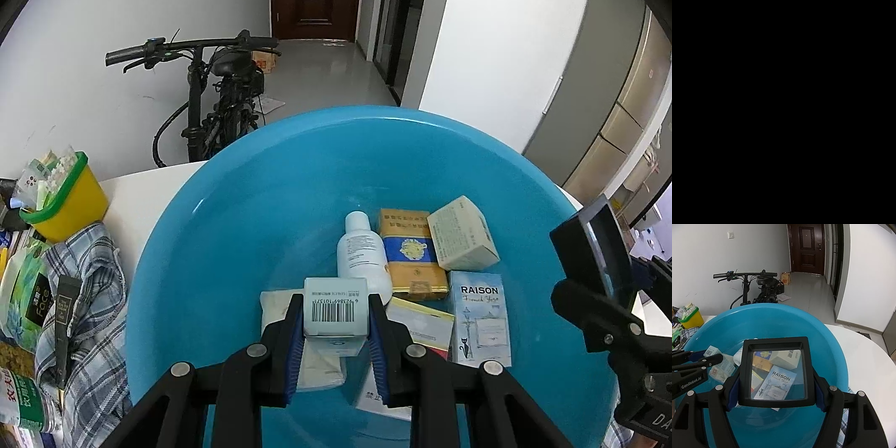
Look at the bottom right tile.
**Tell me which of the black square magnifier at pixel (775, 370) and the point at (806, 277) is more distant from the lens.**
The point at (806, 277).

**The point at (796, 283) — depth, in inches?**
101.0 in.

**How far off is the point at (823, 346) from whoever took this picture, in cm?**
18.6 cm.

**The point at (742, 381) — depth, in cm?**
8.9 cm.

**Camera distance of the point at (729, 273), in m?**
0.576 m.

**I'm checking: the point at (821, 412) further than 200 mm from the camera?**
No.

